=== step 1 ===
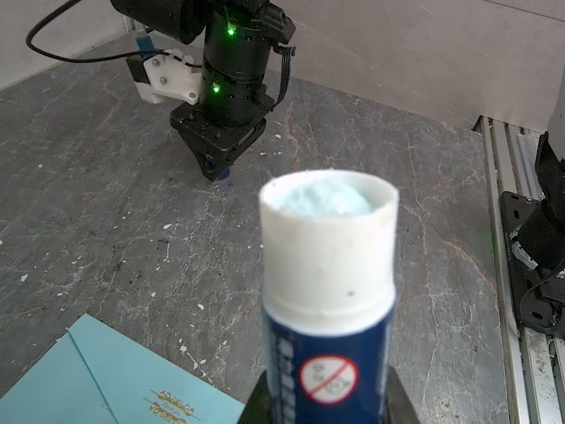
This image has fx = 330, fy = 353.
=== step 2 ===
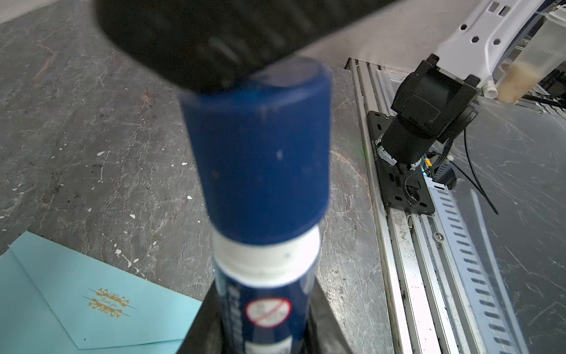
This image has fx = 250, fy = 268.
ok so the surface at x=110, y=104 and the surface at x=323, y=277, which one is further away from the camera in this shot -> The surface at x=110, y=104, it's more distant.
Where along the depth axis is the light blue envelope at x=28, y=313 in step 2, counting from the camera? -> The camera is 19.9 centimeters from the light blue envelope at x=28, y=313 in step 2.
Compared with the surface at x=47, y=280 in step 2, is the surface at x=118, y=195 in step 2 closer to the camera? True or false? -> false
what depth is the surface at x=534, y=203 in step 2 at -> Depth: 42.5 centimeters.
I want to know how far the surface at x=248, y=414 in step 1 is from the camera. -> Its depth is about 8.0 centimeters.
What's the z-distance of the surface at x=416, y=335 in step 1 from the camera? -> 30.9 centimeters.
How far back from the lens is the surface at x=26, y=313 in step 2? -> About 19.8 centimeters from the camera.
